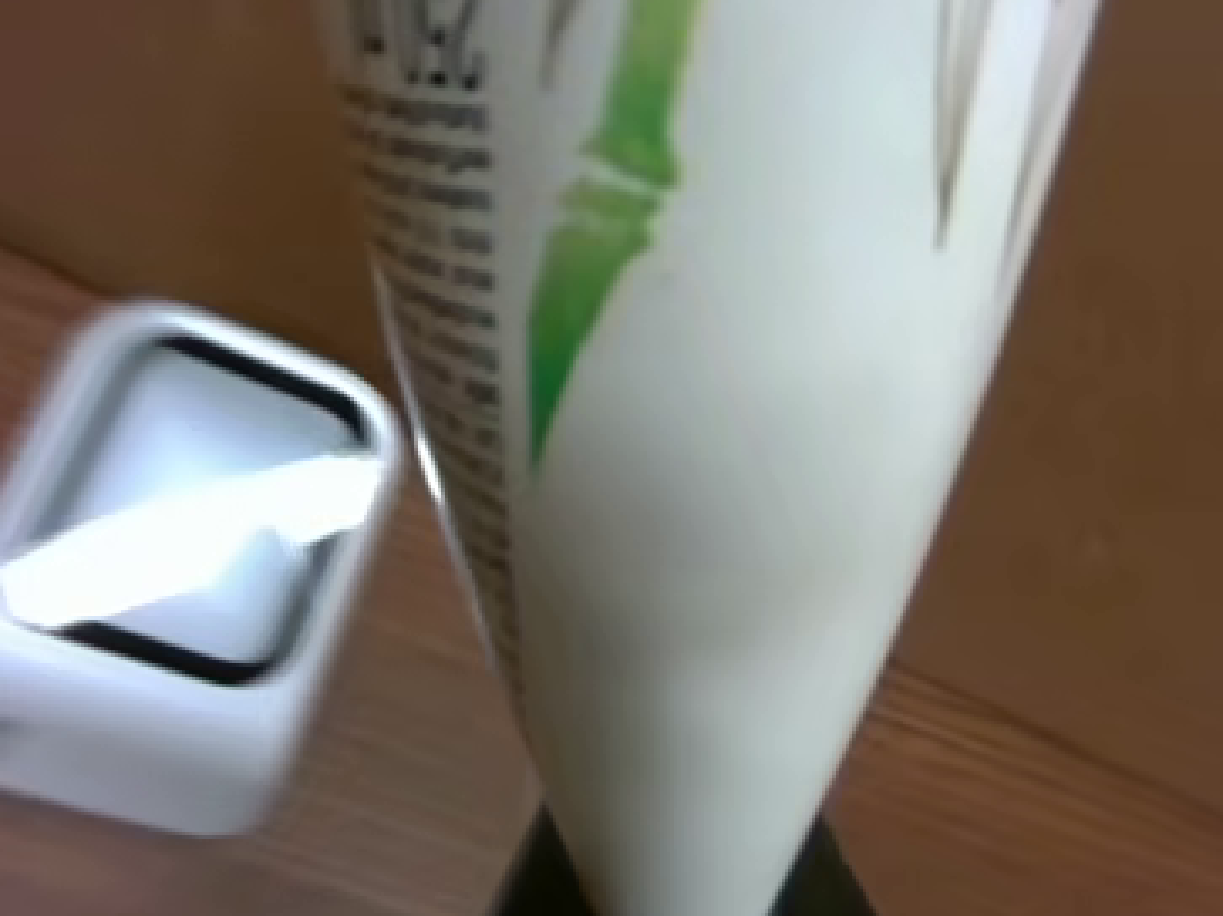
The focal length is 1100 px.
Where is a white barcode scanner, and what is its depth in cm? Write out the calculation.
Position in the image: (149, 574)
Endpoints: (62, 803), (254, 335)
Size in pixels = √((254 - 62)² + (803 - 335)²) = 506 px
Physical size ≈ 14.6 cm
Depth = focal length × physical size / size in pixels = 1100 × 14.6 / 506 = 31.7 cm
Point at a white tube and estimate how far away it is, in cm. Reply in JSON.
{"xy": [722, 321], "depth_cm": 5.8}
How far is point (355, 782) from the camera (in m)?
0.353
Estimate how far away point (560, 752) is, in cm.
7.0
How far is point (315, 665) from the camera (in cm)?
30.6
